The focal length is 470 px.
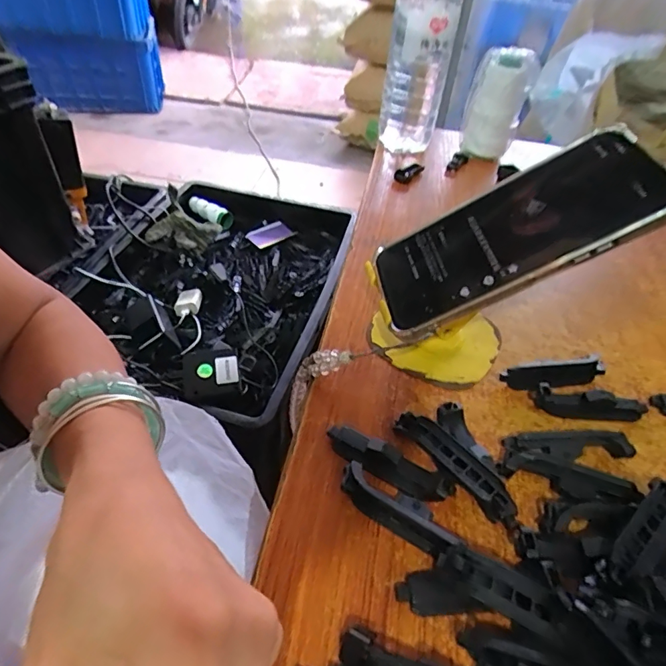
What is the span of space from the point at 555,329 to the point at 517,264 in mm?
127

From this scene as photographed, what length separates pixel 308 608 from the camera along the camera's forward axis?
0.215 meters

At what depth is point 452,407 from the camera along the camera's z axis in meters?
0.287

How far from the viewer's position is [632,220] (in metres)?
0.240

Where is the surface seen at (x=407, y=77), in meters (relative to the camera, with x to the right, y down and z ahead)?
(0.083, -0.283, 0.516)

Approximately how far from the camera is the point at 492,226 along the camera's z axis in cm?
28.7

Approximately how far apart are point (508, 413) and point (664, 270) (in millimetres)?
262

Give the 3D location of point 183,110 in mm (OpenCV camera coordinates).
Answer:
(-734, -1094, 2292)

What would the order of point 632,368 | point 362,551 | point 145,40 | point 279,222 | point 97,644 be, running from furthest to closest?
point 145,40 > point 279,222 > point 632,368 > point 362,551 > point 97,644

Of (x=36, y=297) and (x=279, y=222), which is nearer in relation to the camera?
(x=36, y=297)

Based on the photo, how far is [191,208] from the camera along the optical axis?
3.438 feet

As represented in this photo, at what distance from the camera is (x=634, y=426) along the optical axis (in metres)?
0.307

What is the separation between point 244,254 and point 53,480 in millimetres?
791

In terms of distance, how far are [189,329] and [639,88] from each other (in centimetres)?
95.5

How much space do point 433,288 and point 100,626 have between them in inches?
9.15

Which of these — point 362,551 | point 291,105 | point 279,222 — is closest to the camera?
point 362,551

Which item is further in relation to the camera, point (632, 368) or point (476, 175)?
point (476, 175)

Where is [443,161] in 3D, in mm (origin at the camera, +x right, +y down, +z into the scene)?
(136, -211, 573)

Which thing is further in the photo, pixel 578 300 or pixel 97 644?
pixel 578 300

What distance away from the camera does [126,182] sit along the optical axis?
1.064 metres

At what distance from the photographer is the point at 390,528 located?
9.61 inches

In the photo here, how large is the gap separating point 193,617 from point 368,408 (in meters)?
0.193

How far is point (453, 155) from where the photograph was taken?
57.0 cm
